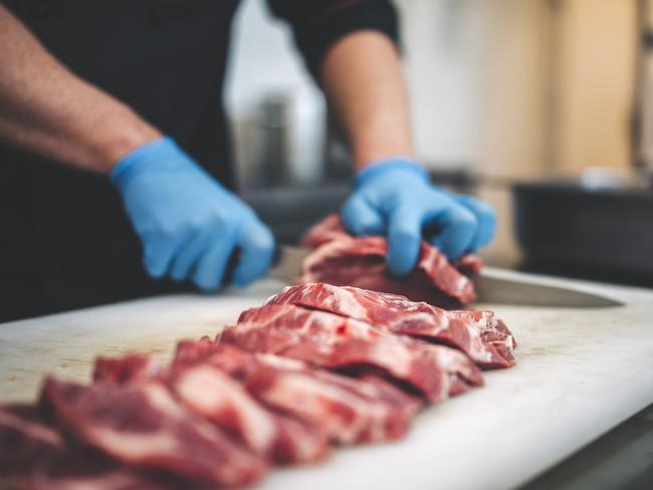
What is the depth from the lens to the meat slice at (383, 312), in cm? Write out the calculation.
Opposite edges: (283, 289), (514, 361)
Actual size parallel to the image plane ≈ 18.6 cm
Size in the image = √((514 - 283)² + (361 - 289)²) = 242 px
Focal length ≈ 1100 px
Depth = focal length × actual size / size in the image = 1100 × 18.6 / 242 = 84.5 cm
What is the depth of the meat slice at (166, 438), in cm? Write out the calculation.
Opposite edges: (45, 401), (260, 458)
Actual size parallel to the image plane ≈ 13.0 cm
Size in the image = √((260 - 45)² + (458 - 401)²) = 222 px
Depth = focal length × actual size / size in the image = 1100 × 13.0 / 222 = 64.4 cm
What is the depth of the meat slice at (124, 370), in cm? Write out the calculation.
Opposite edges: (92, 375), (164, 368)
Actual size parallel to the image plane ≈ 4.9 cm
Size in the image = √((164 - 92)² + (375 - 368)²) = 72 px
Depth = focal length × actual size / size in the image = 1100 × 4.9 / 72 = 74.9 cm
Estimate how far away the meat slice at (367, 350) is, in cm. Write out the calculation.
Opposite edges: (239, 317), (480, 386)
Actual size parallel to the image plane ≈ 17.9 cm
Size in the image = √((480 - 239)² + (386 - 317)²) = 251 px
Depth = focal length × actual size / size in the image = 1100 × 17.9 / 251 = 78.4 cm
